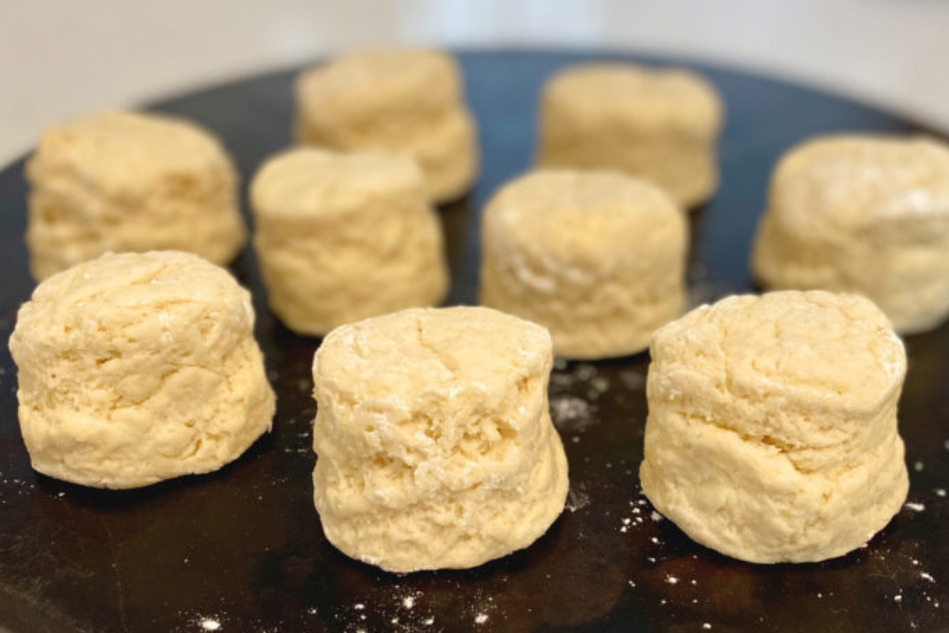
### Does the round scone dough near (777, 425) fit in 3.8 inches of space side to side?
Yes.

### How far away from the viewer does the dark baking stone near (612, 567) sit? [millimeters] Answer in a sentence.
The z-distance from the camera to the dark baking stone near (612, 567) is 451 millimeters.

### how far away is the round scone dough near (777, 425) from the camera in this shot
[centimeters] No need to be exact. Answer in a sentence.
From the lens, the round scone dough near (777, 425) is about 44 centimeters away.

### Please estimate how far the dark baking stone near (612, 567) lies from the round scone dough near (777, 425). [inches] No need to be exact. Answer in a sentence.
As the crow flies, the dark baking stone near (612, 567) to the round scone dough near (777, 425) is 2 inches.

